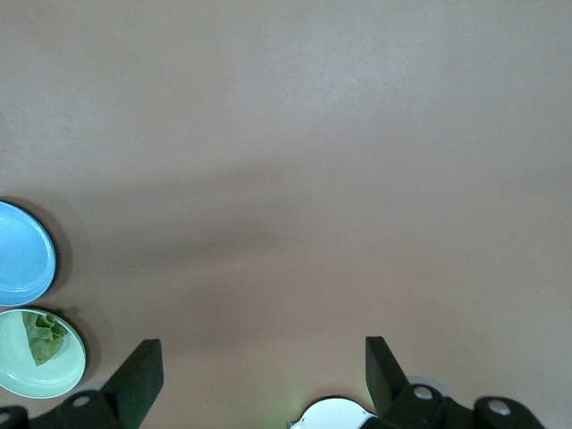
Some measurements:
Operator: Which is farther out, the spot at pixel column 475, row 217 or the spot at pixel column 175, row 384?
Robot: the spot at pixel column 175, row 384
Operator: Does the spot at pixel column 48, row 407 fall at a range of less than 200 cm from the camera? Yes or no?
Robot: yes
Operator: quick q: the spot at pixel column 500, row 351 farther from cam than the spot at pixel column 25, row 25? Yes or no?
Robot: yes
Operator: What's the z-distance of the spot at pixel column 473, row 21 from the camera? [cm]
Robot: 50.7 cm
